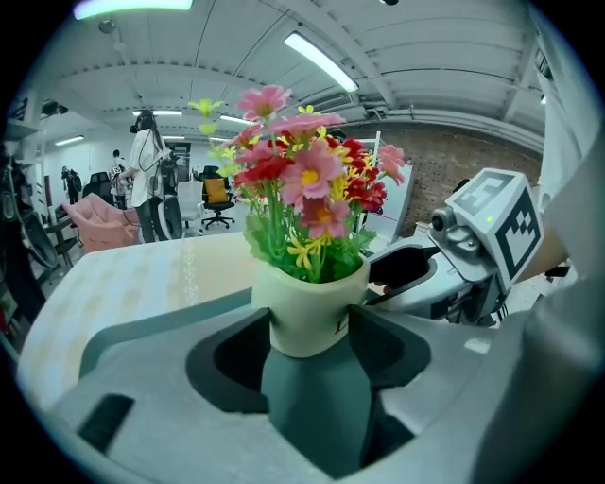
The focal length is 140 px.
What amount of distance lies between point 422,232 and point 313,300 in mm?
2400

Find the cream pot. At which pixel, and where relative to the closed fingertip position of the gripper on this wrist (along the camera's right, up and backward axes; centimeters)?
(307,304), offset (-0.7, 1.5, 3.0)

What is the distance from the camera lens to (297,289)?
3.11 inches

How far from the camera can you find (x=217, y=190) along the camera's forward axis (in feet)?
7.864

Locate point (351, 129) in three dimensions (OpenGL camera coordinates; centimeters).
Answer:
(102.0, 253.1, -273.2)

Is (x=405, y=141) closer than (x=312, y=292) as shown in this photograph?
No

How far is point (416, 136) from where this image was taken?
185.2 centimetres

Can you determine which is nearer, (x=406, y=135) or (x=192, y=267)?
(x=192, y=267)

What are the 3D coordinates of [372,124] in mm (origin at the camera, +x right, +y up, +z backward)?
(1387, 2428, -2351)

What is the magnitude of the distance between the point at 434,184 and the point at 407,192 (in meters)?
0.657

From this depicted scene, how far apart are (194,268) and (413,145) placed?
3.257 m

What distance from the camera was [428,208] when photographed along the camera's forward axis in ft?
6.640

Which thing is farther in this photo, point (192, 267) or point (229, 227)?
point (229, 227)

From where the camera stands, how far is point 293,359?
10.8cm

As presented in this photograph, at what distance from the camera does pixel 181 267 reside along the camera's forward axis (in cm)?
19.3

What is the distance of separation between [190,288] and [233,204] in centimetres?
273.8

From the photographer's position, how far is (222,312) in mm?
138

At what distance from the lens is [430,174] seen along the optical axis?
1871mm
